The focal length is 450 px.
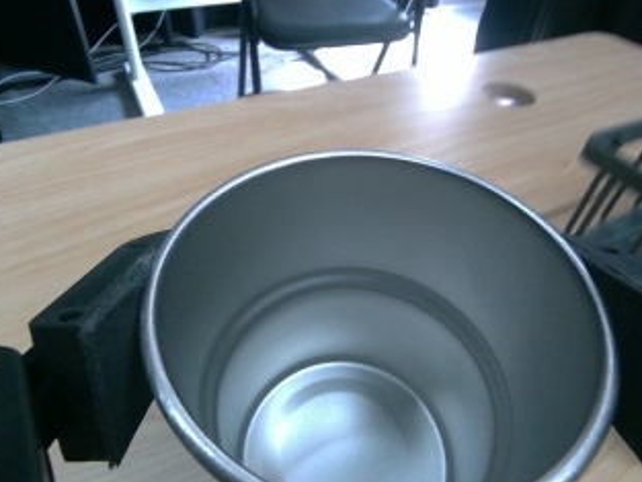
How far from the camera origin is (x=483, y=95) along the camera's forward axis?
41.4cm

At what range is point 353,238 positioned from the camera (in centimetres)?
9.9

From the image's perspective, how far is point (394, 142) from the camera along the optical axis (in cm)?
34.8

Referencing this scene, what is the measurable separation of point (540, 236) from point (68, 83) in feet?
6.358

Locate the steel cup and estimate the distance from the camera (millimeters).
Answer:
(380, 335), 112 millimeters

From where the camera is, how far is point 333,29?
99.7 cm

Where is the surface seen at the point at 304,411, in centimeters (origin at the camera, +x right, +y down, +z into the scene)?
(-0.4, 4.3, 11.2)

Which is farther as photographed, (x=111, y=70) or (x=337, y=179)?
(x=111, y=70)

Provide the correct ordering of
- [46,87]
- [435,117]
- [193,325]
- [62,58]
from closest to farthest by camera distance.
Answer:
[193,325] → [435,117] → [62,58] → [46,87]

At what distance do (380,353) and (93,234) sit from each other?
0.683ft

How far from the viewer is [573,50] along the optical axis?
1.676ft

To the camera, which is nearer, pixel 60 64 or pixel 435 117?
pixel 435 117

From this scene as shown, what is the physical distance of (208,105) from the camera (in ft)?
1.223

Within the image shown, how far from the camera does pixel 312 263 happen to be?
101mm

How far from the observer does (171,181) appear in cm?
29.9

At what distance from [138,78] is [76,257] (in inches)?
60.99

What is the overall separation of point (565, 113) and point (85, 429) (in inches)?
17.39

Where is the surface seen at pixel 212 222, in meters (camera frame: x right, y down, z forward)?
(-0.020, -0.003, 0.081)
